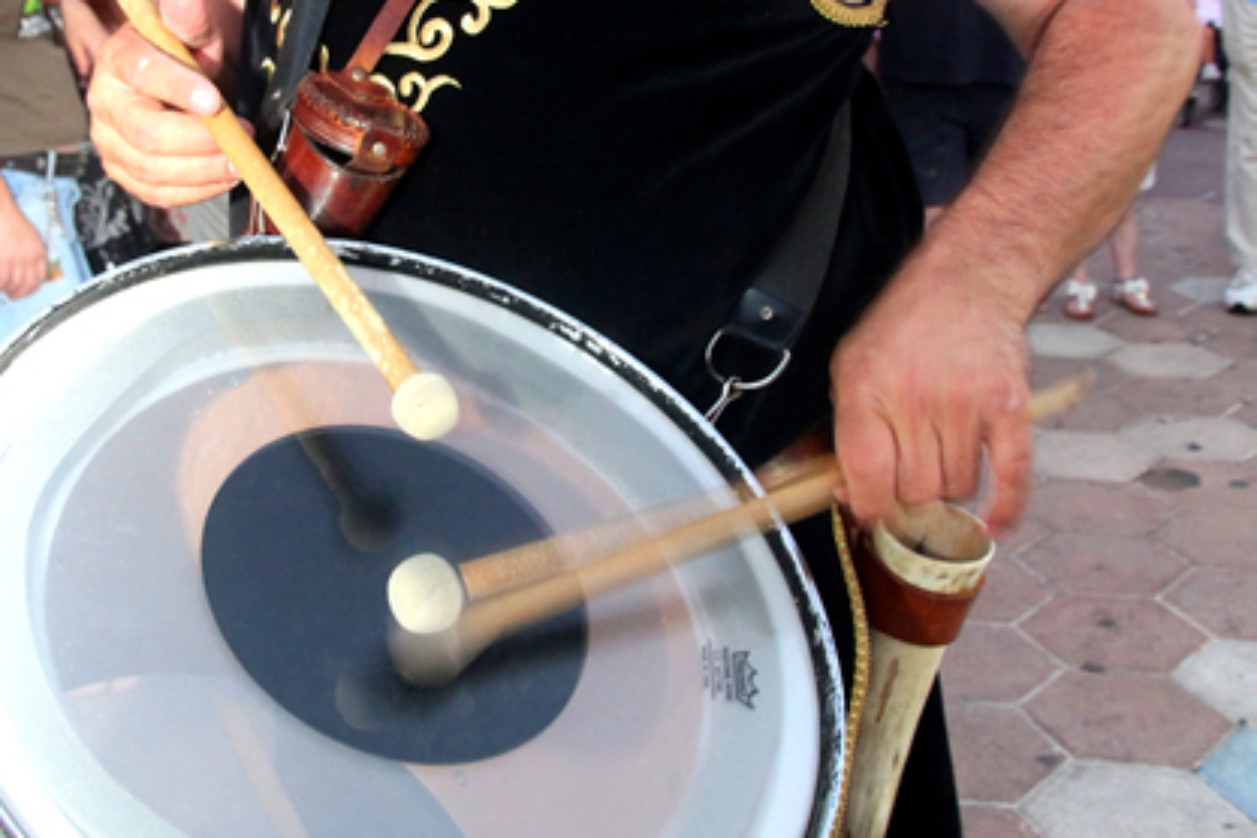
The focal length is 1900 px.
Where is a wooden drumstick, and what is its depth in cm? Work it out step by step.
Location: (589, 565)
Edge pixels: (390, 637), (1083, 390)
Size in the image = sqrt((1083 - 390)^2 + (637 - 390)^2) = 736 px
Actual size ≈ 36.4 cm
Distance from the camera = focal length * actual size / size in the image = 1900 * 36.4 / 736 = 94.0 cm
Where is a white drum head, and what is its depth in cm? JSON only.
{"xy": [293, 712], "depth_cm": 88.9}
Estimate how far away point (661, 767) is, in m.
0.93
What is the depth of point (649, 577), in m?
0.99
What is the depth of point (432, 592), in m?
0.91
